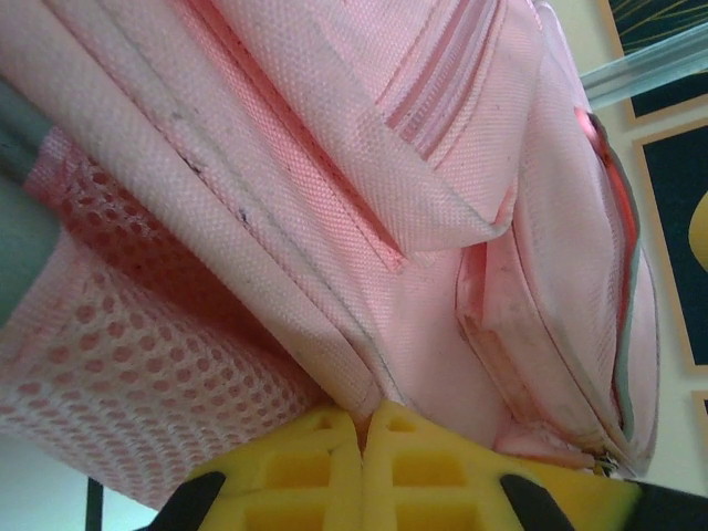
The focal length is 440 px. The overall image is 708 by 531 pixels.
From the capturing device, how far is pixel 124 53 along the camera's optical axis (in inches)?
2.50

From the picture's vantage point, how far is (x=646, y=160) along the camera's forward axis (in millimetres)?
611

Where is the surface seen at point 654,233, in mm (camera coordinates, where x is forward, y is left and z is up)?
(594, -415, 47)

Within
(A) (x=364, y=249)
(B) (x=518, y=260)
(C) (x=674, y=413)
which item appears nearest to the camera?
(A) (x=364, y=249)

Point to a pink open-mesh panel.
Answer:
[132, 333]

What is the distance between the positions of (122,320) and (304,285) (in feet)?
0.104

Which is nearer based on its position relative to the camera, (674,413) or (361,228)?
(361,228)

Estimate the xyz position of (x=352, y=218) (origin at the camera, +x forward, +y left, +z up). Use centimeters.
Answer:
(9.7, 0.0, 1.1)

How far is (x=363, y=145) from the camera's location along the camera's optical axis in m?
0.091

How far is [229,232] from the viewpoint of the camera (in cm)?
7.4

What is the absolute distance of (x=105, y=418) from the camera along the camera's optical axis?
7.6 centimetres

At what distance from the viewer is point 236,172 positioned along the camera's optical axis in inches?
2.91

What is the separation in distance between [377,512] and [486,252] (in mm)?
107

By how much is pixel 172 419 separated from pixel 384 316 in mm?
50

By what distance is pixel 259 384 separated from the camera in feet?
0.287

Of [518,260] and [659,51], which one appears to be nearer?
[518,260]

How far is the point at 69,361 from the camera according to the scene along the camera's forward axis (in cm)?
6.8

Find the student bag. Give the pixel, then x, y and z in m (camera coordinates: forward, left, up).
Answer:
(365, 166), at (0.093, -0.003, 0.021)

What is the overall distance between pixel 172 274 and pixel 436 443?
5.7 centimetres
